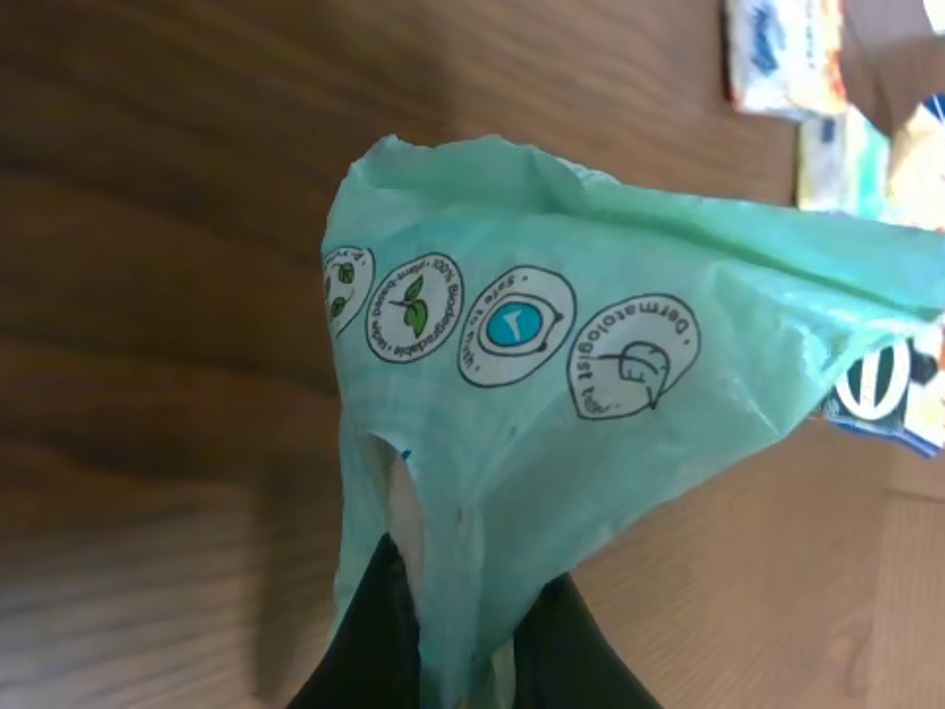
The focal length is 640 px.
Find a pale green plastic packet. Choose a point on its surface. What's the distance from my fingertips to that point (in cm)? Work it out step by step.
Where the fingertips would meet: pixel (443, 586), depth ~ 9.5 cm
Pale green plastic packet: pixel (609, 375), depth ~ 7.9 cm
Forward = object depth - fingertip depth = 7.9 - 9.5 = -1.6 cm
Right of the fingertips ~ 2.0 cm
Down from the fingertips ~ -3.2 cm
Total distance = sqrt(forward**2 + right**2 + down**2) = sqrt((-1.6)**2 + 2.0**2 + (-3.2)**2) = 4.1 cm
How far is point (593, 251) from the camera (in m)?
0.085
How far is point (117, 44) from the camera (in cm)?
10.4
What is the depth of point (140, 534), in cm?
11.2
